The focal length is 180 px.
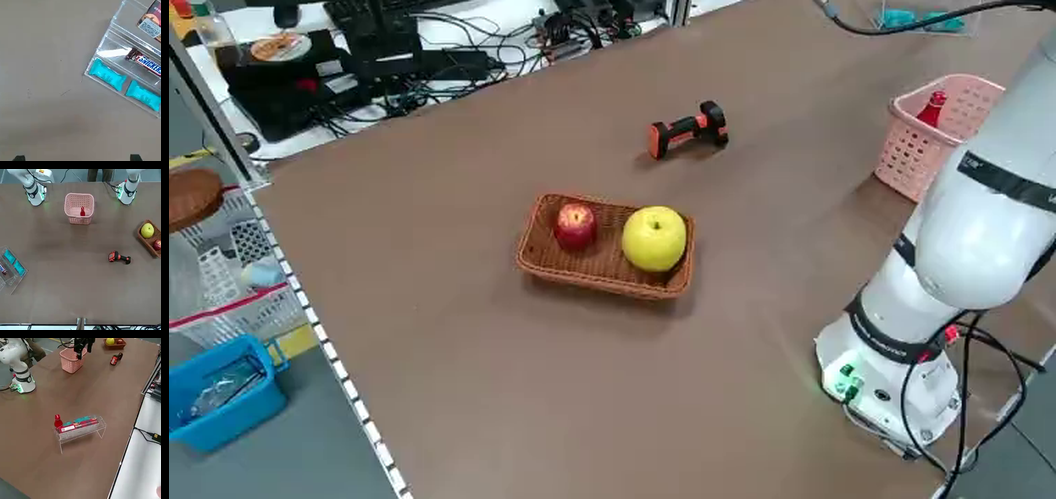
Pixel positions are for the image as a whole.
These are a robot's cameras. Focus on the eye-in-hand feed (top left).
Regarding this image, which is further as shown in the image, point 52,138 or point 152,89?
point 52,138

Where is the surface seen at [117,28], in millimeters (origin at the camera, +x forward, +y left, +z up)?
(566, -115, 162)

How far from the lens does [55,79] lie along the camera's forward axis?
0.64 m

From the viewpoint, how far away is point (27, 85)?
2.109 feet

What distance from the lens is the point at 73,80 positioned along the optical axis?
0.63m

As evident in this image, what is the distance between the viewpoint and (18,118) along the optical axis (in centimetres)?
64.9

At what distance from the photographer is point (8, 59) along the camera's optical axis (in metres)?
0.64

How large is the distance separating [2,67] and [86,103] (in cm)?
32.2

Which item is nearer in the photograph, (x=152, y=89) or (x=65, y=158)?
(x=152, y=89)

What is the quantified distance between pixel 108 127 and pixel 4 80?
40.8cm

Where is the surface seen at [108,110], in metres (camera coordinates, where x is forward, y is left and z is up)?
(0.629, -0.100, -0.108)

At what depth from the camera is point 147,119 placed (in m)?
0.62

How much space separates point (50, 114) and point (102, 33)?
335 mm

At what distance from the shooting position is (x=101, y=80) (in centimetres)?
62.5

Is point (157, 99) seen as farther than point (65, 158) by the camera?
No

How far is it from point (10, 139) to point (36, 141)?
0.320ft

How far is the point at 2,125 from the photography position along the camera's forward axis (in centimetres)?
65.4

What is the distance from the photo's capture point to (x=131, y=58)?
52.9cm

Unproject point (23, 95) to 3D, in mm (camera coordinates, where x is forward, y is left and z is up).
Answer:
(645, 201, -53)

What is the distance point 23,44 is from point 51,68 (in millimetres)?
125

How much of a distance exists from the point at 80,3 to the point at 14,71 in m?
0.33
